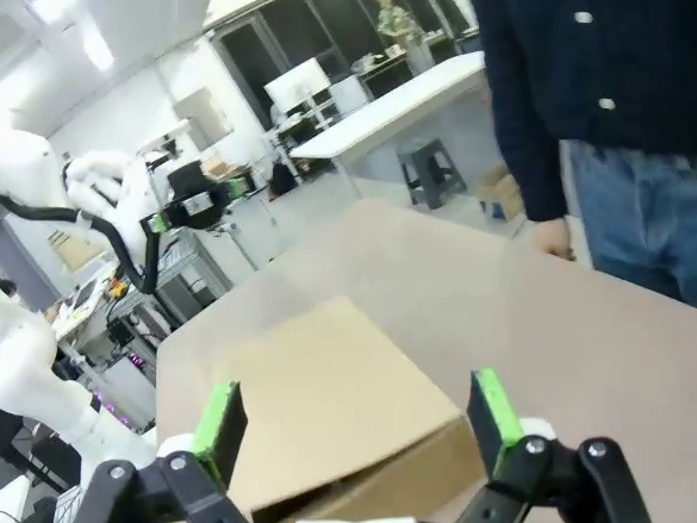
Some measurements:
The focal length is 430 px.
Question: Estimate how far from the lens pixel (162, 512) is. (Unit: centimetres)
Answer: 9.0 cm

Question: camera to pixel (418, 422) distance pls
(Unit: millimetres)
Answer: 296 mm

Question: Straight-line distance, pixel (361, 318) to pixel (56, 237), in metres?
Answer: 3.081 m

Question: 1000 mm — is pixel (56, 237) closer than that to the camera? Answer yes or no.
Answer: no

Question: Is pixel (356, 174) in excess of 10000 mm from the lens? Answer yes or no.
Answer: no

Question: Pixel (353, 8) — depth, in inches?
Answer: 214.0 in

